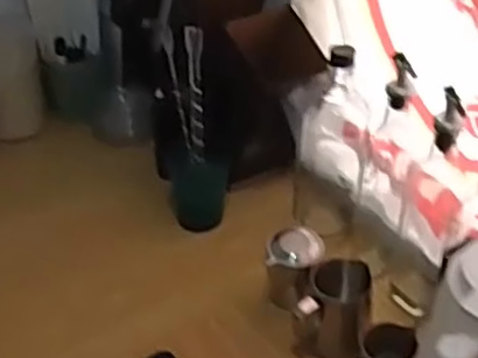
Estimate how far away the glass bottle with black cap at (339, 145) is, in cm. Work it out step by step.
Opposite edges: (354, 47), (340, 236)
Real size ≈ 23.8 cm
Size in pixels = √((354 − 340)² + (236 − 47)²) = 190 px
Focal length ≈ 700 px
Depth = focal length × real size ÷ size in pixels = 700 × 23.8 ÷ 190 = 87.7 cm
